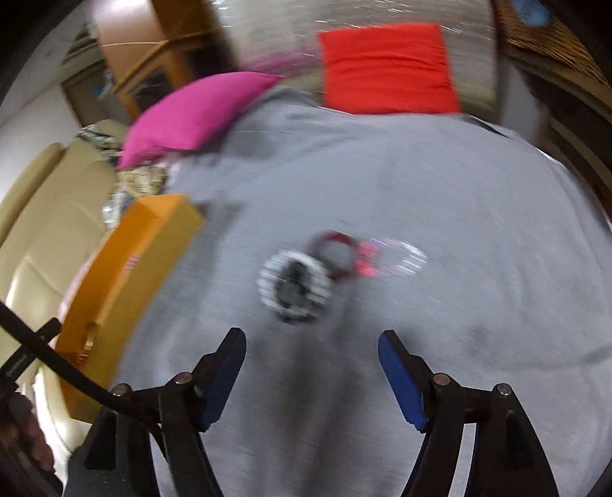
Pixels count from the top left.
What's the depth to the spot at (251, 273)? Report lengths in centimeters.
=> Approximately 24.9 centimeters
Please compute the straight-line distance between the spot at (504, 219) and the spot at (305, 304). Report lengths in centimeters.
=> Approximately 24.8 centimeters
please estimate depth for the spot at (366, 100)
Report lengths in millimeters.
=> Approximately 501 millimeters
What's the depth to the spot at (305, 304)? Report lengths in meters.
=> Approximately 0.206 meters
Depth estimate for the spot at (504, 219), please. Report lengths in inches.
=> Approximately 7.9 inches
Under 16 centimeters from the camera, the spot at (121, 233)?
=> No
